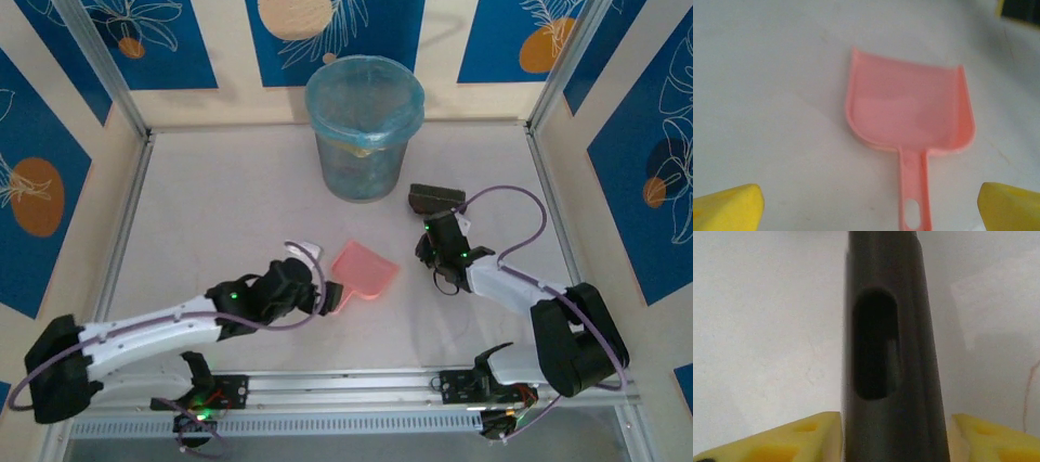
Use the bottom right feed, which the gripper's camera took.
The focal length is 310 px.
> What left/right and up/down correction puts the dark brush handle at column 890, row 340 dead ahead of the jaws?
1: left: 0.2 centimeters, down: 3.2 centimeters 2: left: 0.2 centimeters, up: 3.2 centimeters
2
